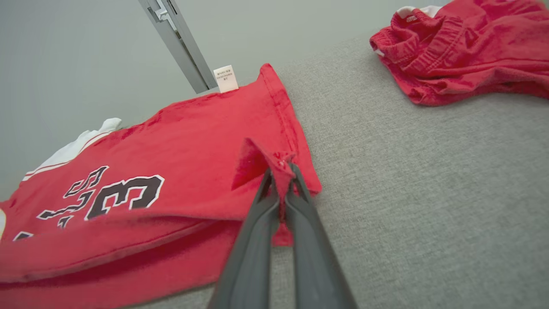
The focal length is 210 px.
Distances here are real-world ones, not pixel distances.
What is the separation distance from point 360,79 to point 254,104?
0.122 metres

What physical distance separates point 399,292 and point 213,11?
0.654 meters

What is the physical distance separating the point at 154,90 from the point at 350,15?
0.617 meters

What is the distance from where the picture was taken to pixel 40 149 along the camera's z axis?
736 millimetres

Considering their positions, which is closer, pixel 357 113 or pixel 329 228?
pixel 329 228

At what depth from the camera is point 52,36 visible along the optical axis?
1.719 ft

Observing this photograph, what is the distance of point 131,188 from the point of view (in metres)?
0.204

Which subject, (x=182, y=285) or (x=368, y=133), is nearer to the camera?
(x=182, y=285)

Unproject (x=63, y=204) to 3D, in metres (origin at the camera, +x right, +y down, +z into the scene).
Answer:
(-0.235, 0.058, 0.227)

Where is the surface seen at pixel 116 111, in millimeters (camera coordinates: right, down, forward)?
(-512, -133, 681)

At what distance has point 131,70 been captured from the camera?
607mm

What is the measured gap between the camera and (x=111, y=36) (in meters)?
0.546

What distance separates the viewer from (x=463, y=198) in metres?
0.123

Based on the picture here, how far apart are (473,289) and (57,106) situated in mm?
980

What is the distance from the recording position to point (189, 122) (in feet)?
0.889

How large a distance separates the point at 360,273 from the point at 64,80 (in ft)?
2.850

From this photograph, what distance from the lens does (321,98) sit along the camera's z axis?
231 mm

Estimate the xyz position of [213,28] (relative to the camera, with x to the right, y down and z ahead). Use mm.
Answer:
(-162, -333, 566)

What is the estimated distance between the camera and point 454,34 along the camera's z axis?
16.3cm

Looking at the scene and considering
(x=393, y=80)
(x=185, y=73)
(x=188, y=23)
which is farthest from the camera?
(x=185, y=73)

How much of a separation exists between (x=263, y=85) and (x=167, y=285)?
21.8cm

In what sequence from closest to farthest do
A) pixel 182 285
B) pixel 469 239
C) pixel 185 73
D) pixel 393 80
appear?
pixel 469 239
pixel 182 285
pixel 393 80
pixel 185 73

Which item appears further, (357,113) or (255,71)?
(255,71)
